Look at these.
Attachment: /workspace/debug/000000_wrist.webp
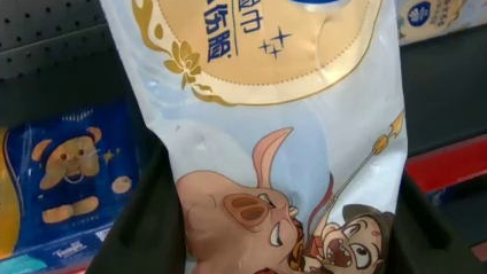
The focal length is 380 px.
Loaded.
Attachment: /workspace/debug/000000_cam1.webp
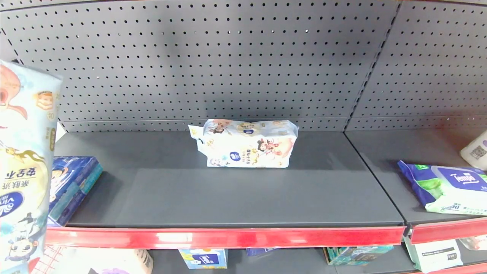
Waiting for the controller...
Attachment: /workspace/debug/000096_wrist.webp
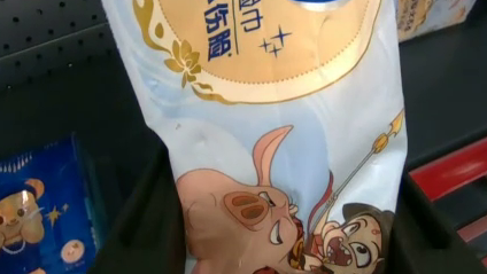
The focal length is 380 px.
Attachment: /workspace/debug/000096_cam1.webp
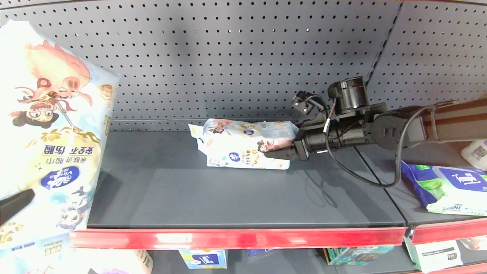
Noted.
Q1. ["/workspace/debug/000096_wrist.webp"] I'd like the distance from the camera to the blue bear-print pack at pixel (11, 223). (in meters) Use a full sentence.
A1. The depth of the blue bear-print pack at pixel (11, 223) is 0.280 m.

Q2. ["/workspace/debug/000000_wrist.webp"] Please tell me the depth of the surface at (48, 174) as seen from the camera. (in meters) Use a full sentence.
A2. The surface at (48, 174) is at a depth of 0.326 m.

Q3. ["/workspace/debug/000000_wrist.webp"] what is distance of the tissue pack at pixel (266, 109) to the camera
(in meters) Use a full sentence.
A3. The tissue pack at pixel (266, 109) has a depth from the camera of 0.096 m.

